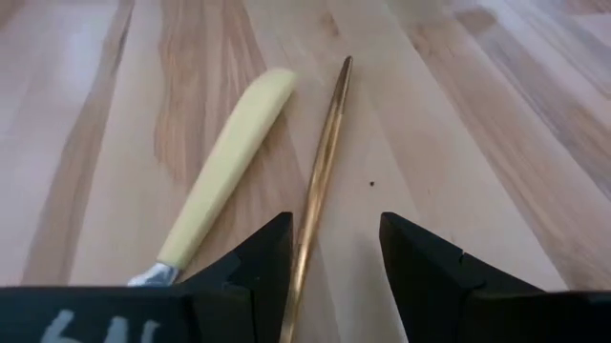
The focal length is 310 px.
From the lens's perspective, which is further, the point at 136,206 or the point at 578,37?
the point at 578,37

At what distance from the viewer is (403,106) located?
16.4 cm

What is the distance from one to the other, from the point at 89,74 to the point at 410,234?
0.187 m

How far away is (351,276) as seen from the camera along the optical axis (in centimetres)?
11.2

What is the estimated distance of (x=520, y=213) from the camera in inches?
5.12

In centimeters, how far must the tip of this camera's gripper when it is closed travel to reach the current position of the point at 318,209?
1.8

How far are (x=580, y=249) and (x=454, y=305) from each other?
0.099 metres

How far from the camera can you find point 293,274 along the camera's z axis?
10.9 cm

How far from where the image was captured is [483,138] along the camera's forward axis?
153 mm

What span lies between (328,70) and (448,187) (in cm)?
9.2

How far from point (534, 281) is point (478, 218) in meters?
0.029

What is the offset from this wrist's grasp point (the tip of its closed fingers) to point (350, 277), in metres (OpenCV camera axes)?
(0.004, 0.019, 0.003)

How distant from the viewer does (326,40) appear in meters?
0.195

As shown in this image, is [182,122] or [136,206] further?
[182,122]

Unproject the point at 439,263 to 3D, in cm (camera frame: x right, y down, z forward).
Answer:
(2.9, 2.0, 6.9)

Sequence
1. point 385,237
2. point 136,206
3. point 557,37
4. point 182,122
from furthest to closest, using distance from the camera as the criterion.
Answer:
point 557,37
point 182,122
point 136,206
point 385,237

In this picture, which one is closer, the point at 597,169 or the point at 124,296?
the point at 124,296

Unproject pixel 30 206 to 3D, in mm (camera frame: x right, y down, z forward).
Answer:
(-113, 13, 123)

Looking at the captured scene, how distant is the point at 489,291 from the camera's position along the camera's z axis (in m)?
0.057

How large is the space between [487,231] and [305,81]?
0.115 metres

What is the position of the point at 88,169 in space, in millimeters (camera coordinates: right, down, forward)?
(-97, -2, 134)

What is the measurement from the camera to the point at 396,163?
0.467 ft

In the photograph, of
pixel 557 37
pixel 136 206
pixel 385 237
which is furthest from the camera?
pixel 557 37

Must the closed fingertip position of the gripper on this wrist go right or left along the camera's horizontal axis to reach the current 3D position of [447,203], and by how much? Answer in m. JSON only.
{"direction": "right", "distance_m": 0.047}

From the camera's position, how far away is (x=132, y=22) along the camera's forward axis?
7.91 inches

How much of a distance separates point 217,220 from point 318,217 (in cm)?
4.0

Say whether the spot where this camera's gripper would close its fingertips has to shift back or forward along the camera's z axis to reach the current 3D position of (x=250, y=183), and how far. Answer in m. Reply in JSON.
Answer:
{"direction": "forward", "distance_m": 0.023}
